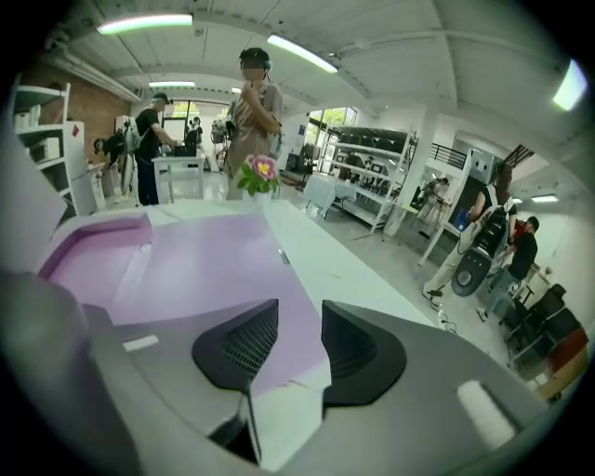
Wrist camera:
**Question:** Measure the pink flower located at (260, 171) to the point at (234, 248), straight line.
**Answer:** About 195 millimetres apart.

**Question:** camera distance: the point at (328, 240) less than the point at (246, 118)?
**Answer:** yep

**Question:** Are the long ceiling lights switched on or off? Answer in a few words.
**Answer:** Switched on

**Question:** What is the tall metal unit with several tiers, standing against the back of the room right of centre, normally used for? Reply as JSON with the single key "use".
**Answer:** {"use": "storing or displaying items"}

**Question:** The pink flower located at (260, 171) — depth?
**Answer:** It's 325 millimetres away.

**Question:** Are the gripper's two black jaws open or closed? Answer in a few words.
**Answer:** Open, with a gap between

